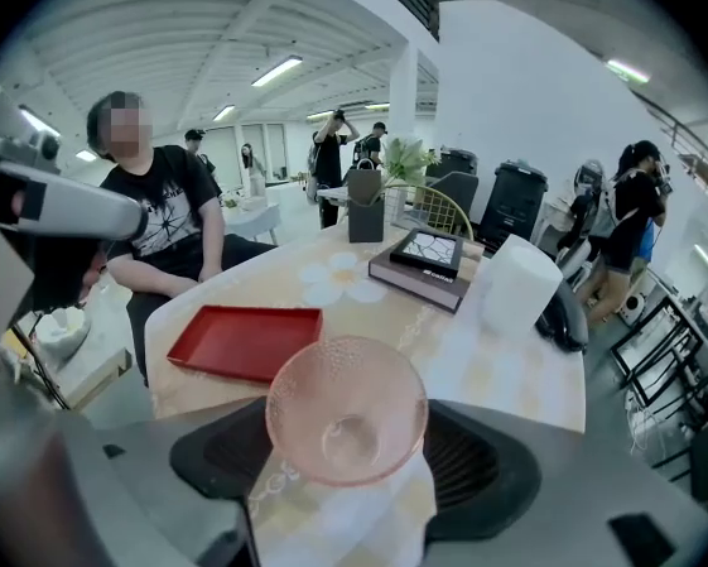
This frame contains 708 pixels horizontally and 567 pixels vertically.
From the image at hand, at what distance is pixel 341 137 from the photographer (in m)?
1.974

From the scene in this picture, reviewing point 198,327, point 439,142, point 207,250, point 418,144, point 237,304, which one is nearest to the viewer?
point 198,327

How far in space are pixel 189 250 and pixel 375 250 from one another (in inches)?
25.82

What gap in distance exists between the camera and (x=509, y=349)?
20.3cm

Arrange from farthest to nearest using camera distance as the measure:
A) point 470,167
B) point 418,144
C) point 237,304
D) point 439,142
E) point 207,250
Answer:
point 439,142
point 470,167
point 207,250
point 418,144
point 237,304

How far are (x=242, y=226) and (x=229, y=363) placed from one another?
1.686 meters

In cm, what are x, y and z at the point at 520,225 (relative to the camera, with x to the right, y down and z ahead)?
(184.8, -68.8, 172.2)

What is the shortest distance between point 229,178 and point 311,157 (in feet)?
10.306

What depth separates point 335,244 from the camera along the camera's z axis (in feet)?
1.488

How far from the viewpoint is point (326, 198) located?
2035 millimetres

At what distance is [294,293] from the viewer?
30.1cm

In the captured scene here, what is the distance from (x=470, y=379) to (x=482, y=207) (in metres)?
2.820

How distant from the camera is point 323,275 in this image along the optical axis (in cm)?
34.3

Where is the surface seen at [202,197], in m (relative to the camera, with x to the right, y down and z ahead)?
(-0.571, -0.341, 0.589)

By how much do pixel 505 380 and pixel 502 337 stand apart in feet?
0.228

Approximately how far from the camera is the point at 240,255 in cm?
64.3

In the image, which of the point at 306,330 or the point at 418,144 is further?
the point at 418,144

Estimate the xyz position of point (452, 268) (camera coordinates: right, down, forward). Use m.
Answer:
(0.152, -0.025, 0.278)

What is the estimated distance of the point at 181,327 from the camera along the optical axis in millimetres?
231

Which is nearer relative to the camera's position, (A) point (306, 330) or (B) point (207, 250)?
(A) point (306, 330)

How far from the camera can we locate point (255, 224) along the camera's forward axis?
1619mm

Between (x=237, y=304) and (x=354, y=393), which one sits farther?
(x=237, y=304)

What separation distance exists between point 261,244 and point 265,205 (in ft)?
4.124
